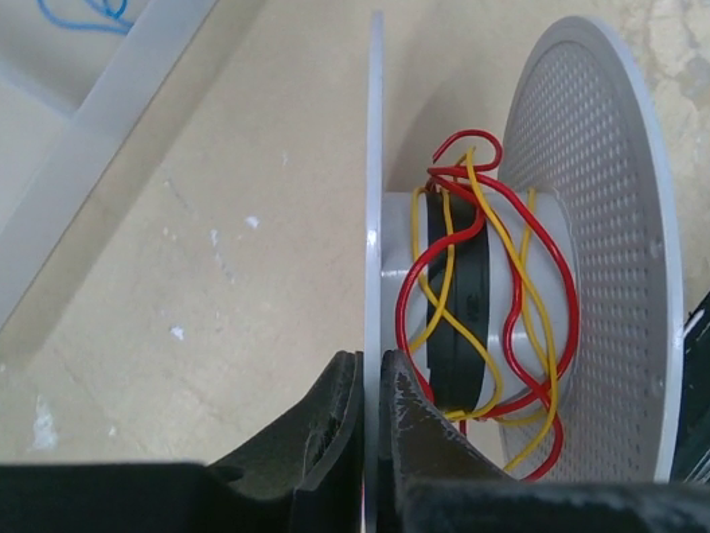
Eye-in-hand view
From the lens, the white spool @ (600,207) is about 15.1 cm away.
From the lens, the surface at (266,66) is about 30.7 cm away.
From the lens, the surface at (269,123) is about 30.9 cm away.
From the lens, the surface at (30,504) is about 3.4 cm away.
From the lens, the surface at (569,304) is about 16.3 cm away.
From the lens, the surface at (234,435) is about 32.3 cm away.
